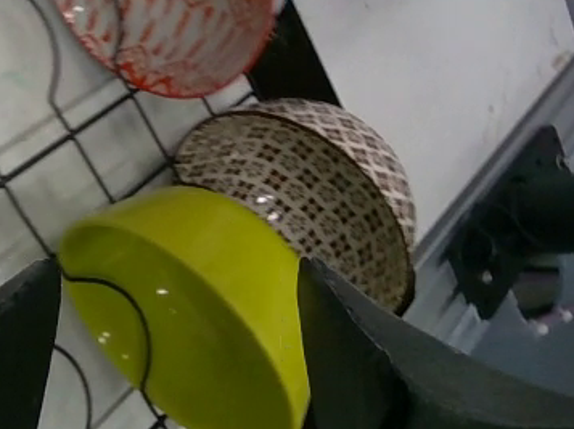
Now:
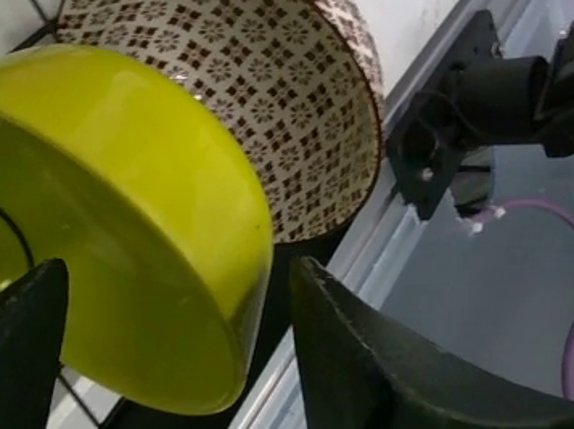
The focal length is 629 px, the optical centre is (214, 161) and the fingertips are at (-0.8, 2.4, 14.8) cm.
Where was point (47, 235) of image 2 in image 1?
[163, 317]
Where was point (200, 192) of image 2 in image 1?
[273, 294]
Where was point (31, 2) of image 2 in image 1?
[157, 145]
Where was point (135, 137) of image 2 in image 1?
[233, 259]
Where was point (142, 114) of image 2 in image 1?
[238, 245]
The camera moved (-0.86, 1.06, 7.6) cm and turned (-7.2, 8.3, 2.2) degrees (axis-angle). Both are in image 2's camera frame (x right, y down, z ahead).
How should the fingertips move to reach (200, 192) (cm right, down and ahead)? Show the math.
Same point in image 1: (273, 294)
Lens distortion: small
Without the rotation = (273, 294) rotated by (7.2, -8.3, -2.2) degrees = (185, 212)
Disparity in y = 212 - 192 = 20 px
Pixels from centre = 212 - 161 = 51 px
Depth = (focal length * move down - pixels from centre * move ahead) / disparity = (629 * 1.06 - 51 * 7.6) / 20 = (666.74 - 387.6) / 20 = 279.14 / 20 = 14.0 cm
Right of the camera = (x - centre x) * depth / focal length = (200 - 214) * 14.0 / 629 = -0.3 cm
Down from the camera = (y - centre y) * depth / focal length = (192 - 161) * 14.0 / 629 = 0.7 cm
From the fingertips = (right, down, depth) - fingertips = (-0.3, 0.7, 14.0) - (-0.8, 2.4, 14.8) = (0.5, -1.7, -0.8) cm
Would the fingertips close on that exact spot? no
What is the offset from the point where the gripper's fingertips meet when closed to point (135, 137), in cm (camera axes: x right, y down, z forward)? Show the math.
Same point in image 1: (233, 259)
Lens distortion: small
Without the rotation = (233, 259) rotated by (7.2, -8.3, -2.2) degrees = (144, 180)
Disparity in y = 180 - 137 = 43 px
Pixels from centre = 180 - 161 = 19 px
Depth = (focal length * move down - pixels from centre * move ahead) / disparity = (629 * 1.06 - 19 * 7.6) / 43 = (666.74 - 144.4) / 43 = 522.34 / 43 = 12.1 cm
Right of the camera = (x - centre x) * depth / focal length = (135 - 214) * 12.1 / 629 = -1.5 cm
Down from the camera = (y - centre y) * depth / focal length = (137 - 161) * 12.1 / 629 = -0.5 cm
From the fingertips = (right, down, depth) - fingertips = (-1.5, -0.5, 12.1) - (-0.8, 2.4, 14.8) = (-0.7, -2.9, -2.7) cm
Would the fingertips close on that exact spot? no
